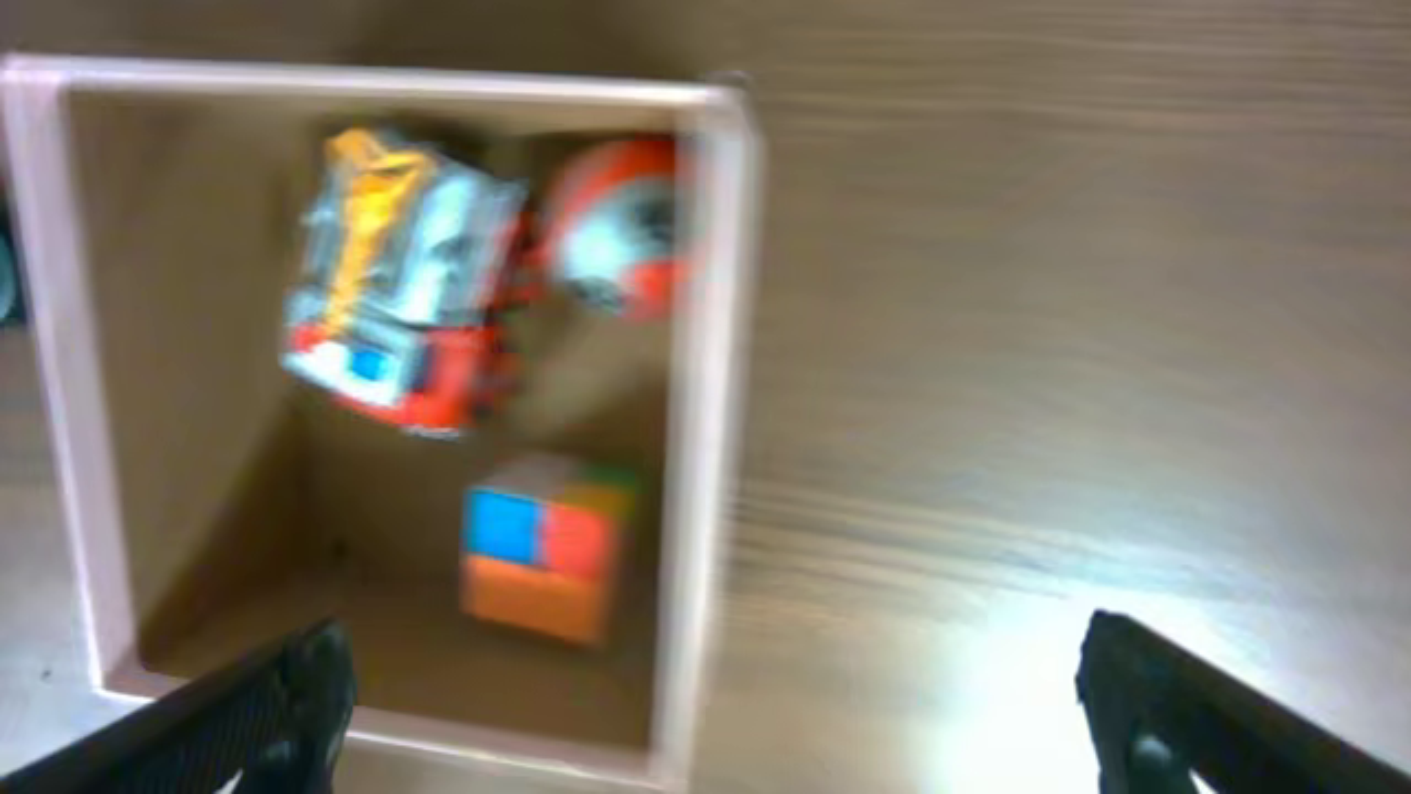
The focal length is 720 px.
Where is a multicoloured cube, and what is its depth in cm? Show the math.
Pixel: (552, 510)
Edge pixels: (466, 523), (618, 561)
Span in pixels = √((618 - 466)² + (561 - 523)²) = 157 px
Actual span ≈ 5.4 cm
Distance = focal length × actual span / span in pixels = 720 × 5.4 / 157 = 24.8 cm
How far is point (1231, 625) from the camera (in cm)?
26.9
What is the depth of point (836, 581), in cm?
28.8
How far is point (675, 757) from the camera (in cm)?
19.8
